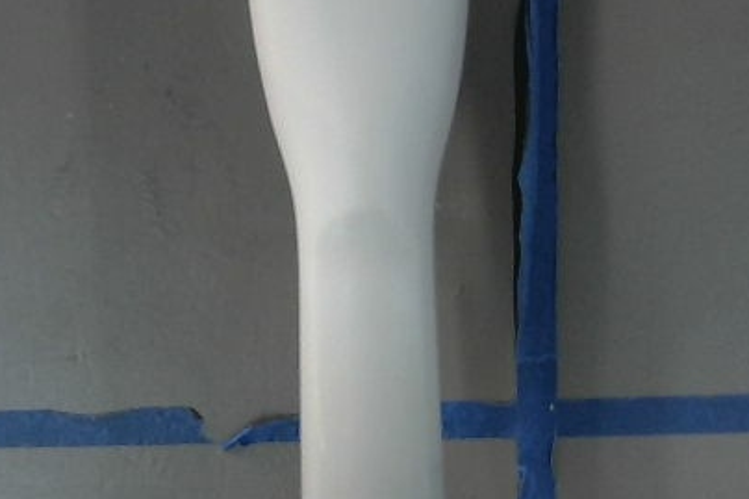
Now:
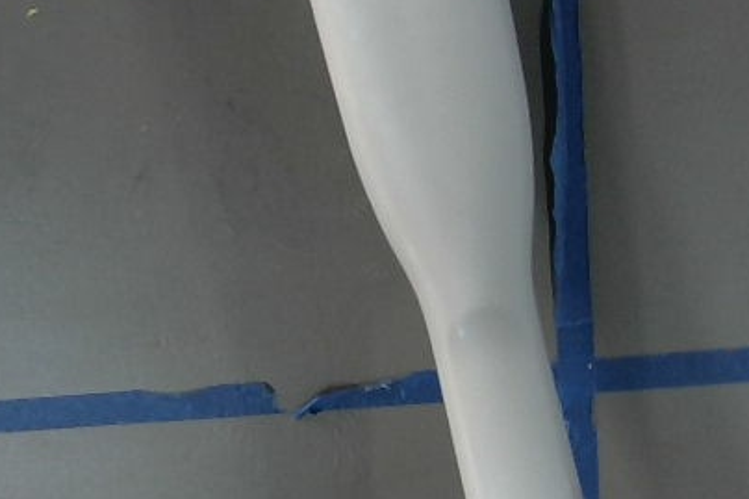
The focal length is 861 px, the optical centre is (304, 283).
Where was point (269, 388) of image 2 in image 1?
[196, 414]
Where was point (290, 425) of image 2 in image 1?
[217, 457]
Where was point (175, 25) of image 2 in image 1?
[112, 2]
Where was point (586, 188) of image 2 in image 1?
[557, 210]
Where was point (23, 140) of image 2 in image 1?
out of view
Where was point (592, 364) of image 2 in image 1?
[553, 405]
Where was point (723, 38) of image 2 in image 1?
[712, 55]
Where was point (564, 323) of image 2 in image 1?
[526, 358]
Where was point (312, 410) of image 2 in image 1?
[242, 442]
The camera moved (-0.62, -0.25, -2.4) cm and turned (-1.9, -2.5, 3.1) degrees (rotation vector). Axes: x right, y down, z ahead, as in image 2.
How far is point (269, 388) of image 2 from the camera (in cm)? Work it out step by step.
In image 1: (196, 414)
Lens distortion: small
With the camera's turn undone = (196, 414) rotated by (1.9, 2.5, -3.1) degrees = (241, 389)
Parallax in x = 241 - 269 = -28 px
Pixels from centre = 241 - 304 = -63 px
Depth = (focal length * move right - pixels from centre * move ahead) / parallax = (861 * (-0.62) - (-63) * (-2.4)) / (-28) = (-533.82 - 151.2) / (-28) = -685.02 / (-28) = 24.5 cm
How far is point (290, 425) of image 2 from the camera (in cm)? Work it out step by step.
In image 1: (217, 457)
Lens distortion: small
With the camera's turn undone = (217, 457) rotated by (1.9, 2.5, -3.1) degrees = (264, 430)
Parallax in x = 264 - 290 = -26 px
Pixels from centre = 264 - 304 = -40 px
Depth = (focal length * move right - pixels from centre * move ahead) / parallax = (861 * (-0.62) - (-40) * (-2.4)) / (-26) = (-533.82 - 96) / (-26) = -629.82 / (-26) = 24.2 cm
